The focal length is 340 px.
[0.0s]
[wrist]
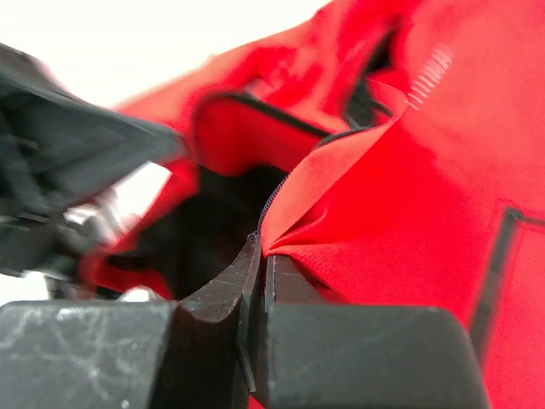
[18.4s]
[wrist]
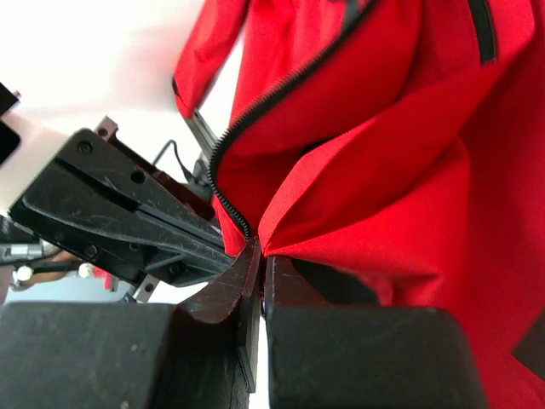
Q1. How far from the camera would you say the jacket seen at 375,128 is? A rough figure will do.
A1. Approximately 14cm

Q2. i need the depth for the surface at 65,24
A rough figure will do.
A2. Approximately 56cm

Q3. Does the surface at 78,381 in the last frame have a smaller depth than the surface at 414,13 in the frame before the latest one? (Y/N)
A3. Y

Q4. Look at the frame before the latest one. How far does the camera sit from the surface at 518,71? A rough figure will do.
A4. Approximately 31cm

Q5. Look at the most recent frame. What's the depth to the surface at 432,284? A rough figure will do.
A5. Approximately 13cm

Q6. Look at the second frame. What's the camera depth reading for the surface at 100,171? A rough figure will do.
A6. Approximately 18cm

